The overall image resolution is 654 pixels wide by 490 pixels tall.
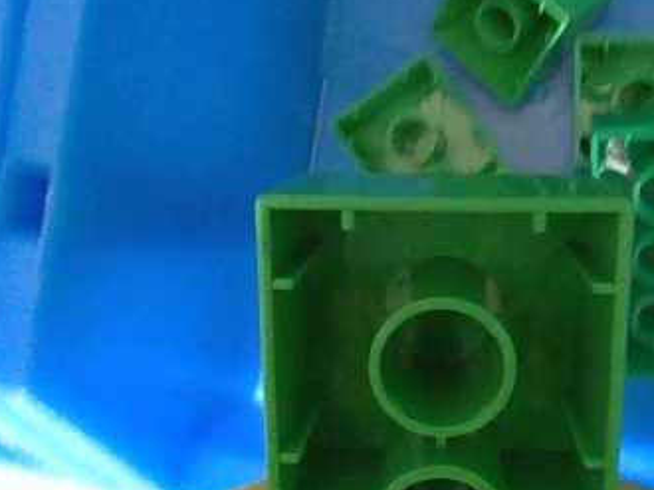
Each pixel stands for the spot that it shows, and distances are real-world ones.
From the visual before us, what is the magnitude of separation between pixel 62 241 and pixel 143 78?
0.034 metres

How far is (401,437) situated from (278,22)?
138 mm

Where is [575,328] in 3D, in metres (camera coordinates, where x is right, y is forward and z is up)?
(0.027, 0.081, -0.009)

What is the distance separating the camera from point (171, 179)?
161 millimetres

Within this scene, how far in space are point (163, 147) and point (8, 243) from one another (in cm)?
3.6

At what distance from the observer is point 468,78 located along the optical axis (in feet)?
0.707

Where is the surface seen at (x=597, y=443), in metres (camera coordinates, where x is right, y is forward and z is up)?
(0.026, 0.073, -0.019)

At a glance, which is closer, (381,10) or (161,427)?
(161,427)

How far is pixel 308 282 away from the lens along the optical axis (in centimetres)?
8.3

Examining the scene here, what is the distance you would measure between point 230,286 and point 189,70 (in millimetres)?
59

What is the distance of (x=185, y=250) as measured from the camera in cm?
17.2

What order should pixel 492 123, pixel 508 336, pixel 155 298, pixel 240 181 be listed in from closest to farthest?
pixel 508 336, pixel 155 298, pixel 240 181, pixel 492 123

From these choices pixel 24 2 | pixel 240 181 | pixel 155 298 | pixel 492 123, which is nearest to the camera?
pixel 24 2

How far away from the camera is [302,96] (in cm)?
21.8

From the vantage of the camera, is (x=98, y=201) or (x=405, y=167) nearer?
(x=98, y=201)

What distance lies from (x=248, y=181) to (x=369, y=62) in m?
0.057

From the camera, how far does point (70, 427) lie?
0.144 m

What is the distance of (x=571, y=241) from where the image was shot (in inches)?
3.11

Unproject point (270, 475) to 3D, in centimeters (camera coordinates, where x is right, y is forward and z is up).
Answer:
(-0.5, 7.5, -2.2)

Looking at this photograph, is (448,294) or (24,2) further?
(24,2)

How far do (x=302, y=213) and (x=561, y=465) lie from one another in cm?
3.9

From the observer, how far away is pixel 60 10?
0.129m

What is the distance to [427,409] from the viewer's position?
7.8 centimetres
